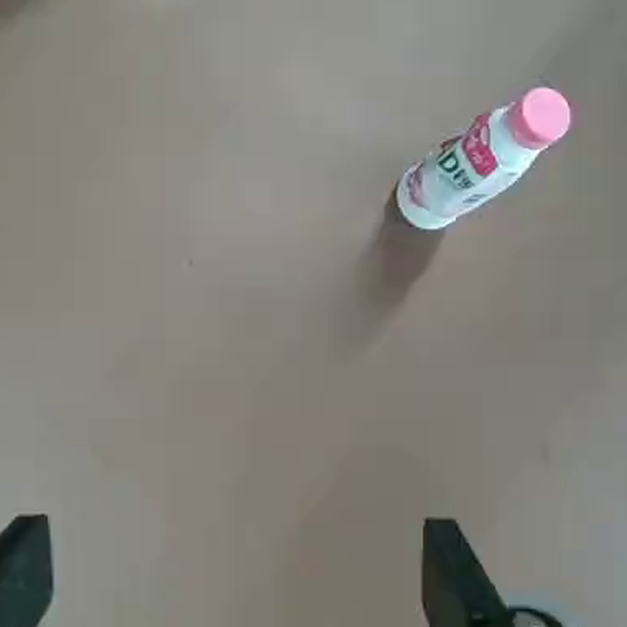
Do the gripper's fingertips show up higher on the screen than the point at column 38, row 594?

Yes.

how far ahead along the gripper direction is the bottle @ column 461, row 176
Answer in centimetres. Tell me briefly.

38.9 centimetres along the approach axis.

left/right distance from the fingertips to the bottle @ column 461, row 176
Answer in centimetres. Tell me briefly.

Estimate: 15.5 centimetres to the right.

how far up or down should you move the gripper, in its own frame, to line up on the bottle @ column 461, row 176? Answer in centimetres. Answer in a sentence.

It's 12.2 centimetres up.

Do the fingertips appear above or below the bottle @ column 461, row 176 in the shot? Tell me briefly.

The fingertips appear below the bottle @ column 461, row 176 in the shot.

